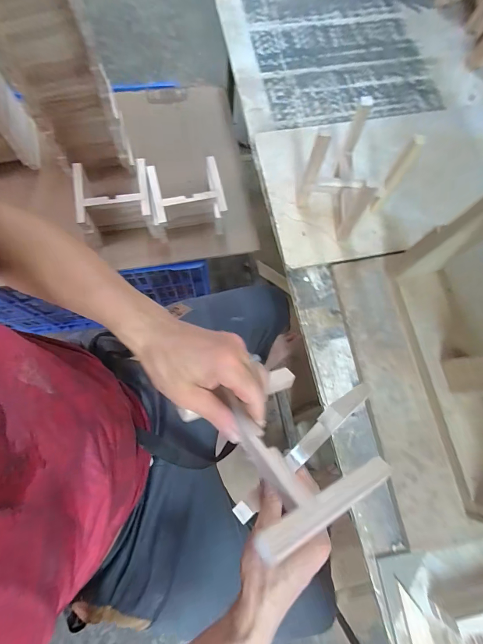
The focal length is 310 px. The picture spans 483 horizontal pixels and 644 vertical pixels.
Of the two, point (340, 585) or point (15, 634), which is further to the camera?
point (340, 585)

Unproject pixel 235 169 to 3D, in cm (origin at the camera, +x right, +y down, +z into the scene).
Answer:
(-2.0, -51.6, 105.6)

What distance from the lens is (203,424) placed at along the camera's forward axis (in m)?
0.514

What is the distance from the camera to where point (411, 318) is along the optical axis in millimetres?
517

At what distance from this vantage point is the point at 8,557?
184mm

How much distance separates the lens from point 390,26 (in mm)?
699

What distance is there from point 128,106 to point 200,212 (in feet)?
1.404

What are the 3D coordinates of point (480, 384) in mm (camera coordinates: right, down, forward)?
(323, 84, 421)

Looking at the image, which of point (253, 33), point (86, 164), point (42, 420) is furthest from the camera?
point (86, 164)

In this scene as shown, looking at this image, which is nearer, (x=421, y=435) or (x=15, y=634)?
(x=15, y=634)

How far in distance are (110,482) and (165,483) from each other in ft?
0.576

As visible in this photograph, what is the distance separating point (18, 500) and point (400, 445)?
1.614 feet

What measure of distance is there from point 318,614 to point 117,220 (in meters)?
0.845

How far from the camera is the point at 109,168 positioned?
2.704 ft

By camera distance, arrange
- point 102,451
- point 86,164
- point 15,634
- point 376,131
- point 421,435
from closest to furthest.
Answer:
point 15,634, point 102,451, point 421,435, point 376,131, point 86,164

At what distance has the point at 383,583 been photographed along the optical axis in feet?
1.440

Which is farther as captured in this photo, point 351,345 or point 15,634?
point 351,345

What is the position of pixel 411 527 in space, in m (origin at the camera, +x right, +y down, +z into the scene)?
(0.243, 0.293, 0.445)

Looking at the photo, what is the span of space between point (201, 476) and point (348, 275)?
0.415 m

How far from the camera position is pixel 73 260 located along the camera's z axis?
1.046 feet

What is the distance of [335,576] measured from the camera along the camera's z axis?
0.907 metres

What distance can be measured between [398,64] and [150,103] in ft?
2.098

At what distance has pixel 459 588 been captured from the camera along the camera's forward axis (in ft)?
1.414
